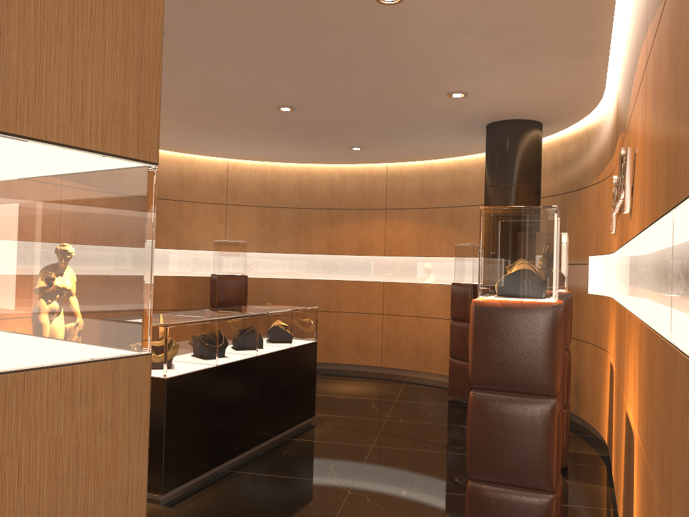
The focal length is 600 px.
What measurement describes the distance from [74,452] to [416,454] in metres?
4.57

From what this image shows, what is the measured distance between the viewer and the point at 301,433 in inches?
232

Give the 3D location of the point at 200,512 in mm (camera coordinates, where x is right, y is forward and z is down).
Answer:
(-955, 3947, 1680)

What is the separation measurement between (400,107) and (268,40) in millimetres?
2056

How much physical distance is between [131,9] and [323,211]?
8506 millimetres

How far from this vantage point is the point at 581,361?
6459 mm

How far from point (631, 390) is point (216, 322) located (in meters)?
2.94

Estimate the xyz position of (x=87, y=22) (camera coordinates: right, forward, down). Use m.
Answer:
(-0.49, 1.13, -0.45)

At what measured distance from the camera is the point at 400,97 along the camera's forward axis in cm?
579

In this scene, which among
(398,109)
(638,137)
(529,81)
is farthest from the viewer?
(398,109)

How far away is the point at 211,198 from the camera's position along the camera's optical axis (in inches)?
369

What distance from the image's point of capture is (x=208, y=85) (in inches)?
219

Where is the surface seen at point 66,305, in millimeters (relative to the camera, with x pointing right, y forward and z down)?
(-516, 1107, 88)

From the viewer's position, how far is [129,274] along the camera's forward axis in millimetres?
1225

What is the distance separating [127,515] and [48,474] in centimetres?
22

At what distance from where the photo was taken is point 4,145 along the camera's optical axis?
1008 millimetres

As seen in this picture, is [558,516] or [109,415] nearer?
[109,415]

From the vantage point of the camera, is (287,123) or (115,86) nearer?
(115,86)

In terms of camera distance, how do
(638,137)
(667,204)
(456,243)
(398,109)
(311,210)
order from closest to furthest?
(667,204) → (638,137) → (398,109) → (456,243) → (311,210)

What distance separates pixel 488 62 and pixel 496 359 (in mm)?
2643

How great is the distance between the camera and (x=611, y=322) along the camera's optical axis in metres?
5.33

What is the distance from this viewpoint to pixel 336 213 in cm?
968

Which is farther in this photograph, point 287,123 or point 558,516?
point 287,123
